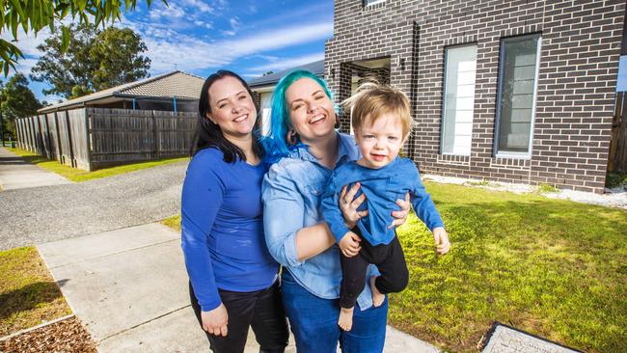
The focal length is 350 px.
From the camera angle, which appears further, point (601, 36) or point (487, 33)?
point (487, 33)

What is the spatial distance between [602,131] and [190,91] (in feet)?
87.7

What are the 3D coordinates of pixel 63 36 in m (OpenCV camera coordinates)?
(-1.55, -0.87, 2.14)

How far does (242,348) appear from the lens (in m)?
1.97

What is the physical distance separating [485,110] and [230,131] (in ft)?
24.6

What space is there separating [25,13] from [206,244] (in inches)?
70.4

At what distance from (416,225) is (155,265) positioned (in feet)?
11.7

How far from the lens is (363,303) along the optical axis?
5.42 ft

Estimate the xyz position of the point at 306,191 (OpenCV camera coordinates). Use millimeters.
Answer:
(-33, 68, 1572)

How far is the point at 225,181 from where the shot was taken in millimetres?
1688

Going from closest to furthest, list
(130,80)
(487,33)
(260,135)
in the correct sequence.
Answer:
(260,135)
(487,33)
(130,80)

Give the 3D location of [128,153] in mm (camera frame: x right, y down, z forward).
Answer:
(-8028, -985, 15070)

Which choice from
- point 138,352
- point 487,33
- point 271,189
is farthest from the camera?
point 487,33

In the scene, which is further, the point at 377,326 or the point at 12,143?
the point at 12,143

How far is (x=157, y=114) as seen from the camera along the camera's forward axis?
644 inches

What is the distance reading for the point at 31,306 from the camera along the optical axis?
11.1 ft

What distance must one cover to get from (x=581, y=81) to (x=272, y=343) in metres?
7.59

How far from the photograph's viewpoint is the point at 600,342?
249 cm

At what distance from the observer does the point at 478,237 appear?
14.9ft

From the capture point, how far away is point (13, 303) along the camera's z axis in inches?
135

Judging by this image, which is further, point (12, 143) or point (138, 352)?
point (12, 143)

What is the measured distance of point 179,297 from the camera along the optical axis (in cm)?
351

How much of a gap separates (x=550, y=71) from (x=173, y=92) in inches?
987
